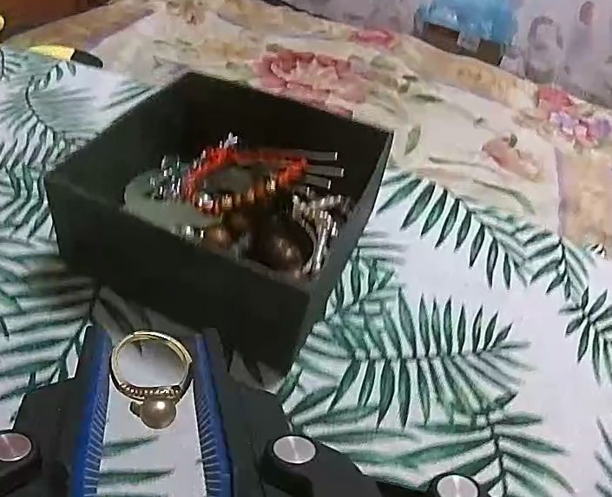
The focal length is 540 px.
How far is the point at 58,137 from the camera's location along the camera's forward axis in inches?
12.91

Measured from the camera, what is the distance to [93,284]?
24.4 cm

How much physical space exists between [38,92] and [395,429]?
1.152 ft

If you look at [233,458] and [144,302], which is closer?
[233,458]

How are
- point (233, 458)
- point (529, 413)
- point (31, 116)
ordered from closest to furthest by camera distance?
point (233, 458)
point (529, 413)
point (31, 116)

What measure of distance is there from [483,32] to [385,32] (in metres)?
0.649

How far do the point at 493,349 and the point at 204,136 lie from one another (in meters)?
0.204

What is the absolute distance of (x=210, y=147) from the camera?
0.314 meters

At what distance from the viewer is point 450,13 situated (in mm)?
1813

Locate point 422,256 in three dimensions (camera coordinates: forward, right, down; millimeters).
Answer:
(298, 66, 5)

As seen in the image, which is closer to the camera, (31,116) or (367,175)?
(367,175)

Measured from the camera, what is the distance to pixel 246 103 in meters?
0.296

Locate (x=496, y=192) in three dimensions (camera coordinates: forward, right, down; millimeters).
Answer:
(906, 342, -92)

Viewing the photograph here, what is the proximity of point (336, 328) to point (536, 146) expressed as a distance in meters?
0.996

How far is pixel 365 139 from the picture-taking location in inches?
11.16

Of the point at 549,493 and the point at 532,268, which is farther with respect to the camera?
the point at 532,268

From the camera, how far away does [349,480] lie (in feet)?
0.256

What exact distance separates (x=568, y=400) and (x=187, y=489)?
0.188m

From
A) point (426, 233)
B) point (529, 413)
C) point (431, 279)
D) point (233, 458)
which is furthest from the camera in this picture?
point (426, 233)

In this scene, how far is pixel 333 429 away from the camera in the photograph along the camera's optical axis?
0.703 ft

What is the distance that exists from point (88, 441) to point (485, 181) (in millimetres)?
930

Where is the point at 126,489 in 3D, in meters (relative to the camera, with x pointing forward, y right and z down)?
(0.178, -0.062, 0.092)

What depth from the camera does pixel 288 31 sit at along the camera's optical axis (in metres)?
1.301
